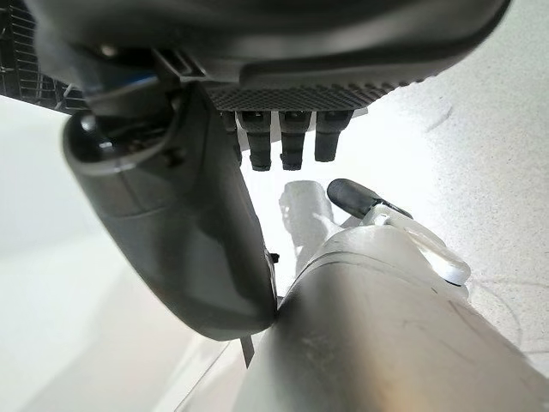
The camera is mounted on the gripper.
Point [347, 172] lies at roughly 24.8 in from the camera.
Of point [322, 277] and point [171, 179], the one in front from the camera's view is point [171, 179].
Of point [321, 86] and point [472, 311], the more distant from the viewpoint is point [472, 311].
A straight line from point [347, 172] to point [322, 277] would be 22.9 in long.
